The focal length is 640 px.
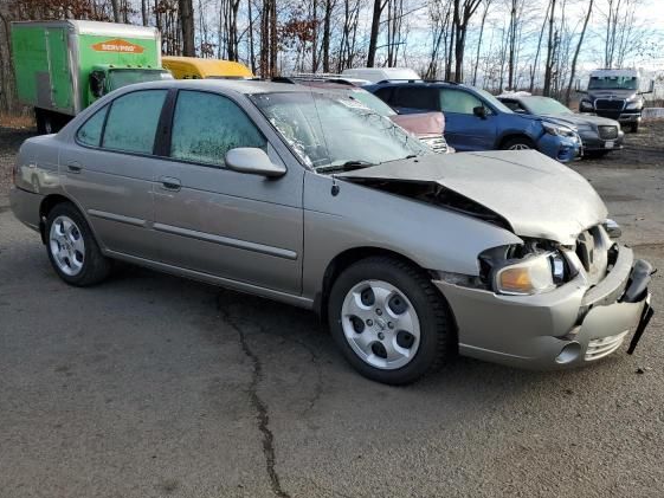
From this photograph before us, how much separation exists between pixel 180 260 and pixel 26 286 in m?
1.61

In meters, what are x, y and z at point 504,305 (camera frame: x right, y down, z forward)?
(0.81, 0.27, 3.00)

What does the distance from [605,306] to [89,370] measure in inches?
110

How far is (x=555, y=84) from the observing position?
45886 mm

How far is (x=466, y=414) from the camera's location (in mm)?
3169

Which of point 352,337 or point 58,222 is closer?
point 352,337

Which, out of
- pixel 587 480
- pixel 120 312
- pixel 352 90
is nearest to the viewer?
pixel 587 480

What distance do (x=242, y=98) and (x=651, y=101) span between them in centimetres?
4510

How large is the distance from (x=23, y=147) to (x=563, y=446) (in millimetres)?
4597

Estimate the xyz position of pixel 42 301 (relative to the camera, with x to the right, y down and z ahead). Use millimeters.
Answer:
(-2145, 385, 4727)

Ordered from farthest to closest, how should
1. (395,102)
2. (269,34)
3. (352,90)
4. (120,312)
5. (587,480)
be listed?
(269,34) → (395,102) → (352,90) → (120,312) → (587,480)

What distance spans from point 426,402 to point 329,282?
0.85 m

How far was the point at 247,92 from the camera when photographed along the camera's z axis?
407 cm

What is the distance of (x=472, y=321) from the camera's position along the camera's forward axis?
122 inches

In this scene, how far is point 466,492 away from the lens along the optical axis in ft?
8.44

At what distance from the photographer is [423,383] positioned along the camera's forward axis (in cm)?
346

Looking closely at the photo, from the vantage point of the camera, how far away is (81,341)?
4018mm

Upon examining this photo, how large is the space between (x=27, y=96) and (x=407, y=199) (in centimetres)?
1490

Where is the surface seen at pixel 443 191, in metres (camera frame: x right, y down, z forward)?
(0.60, -0.31, 3.43)

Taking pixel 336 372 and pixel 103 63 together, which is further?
pixel 103 63

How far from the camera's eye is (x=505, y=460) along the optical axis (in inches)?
110

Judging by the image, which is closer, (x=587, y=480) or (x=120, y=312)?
(x=587, y=480)

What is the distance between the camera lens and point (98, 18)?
28244 mm
